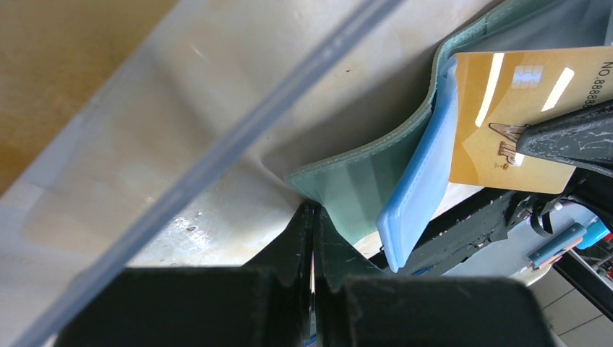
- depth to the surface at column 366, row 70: 10.9 cm
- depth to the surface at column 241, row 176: 11.6 cm
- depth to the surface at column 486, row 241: 33.4 cm
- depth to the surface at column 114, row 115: 8.0 cm
